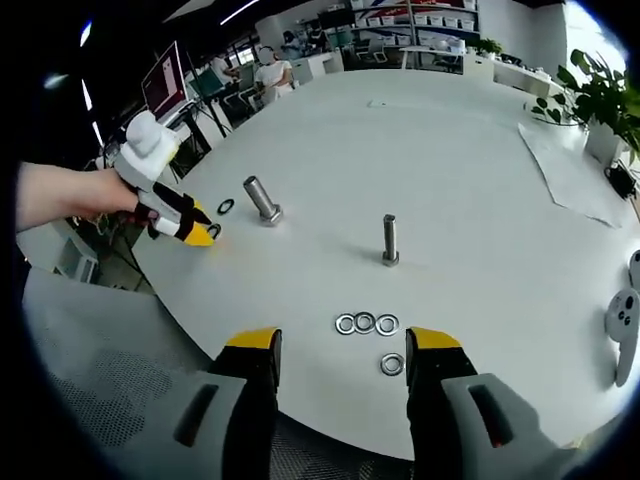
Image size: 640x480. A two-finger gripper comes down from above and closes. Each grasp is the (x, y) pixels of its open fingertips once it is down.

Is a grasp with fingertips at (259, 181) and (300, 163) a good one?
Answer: No

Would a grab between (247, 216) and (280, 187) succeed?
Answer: Yes

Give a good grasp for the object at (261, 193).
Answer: [[240, 212], [282, 187]]

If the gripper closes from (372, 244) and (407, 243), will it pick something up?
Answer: Yes

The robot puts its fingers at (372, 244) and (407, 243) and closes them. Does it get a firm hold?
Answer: Yes

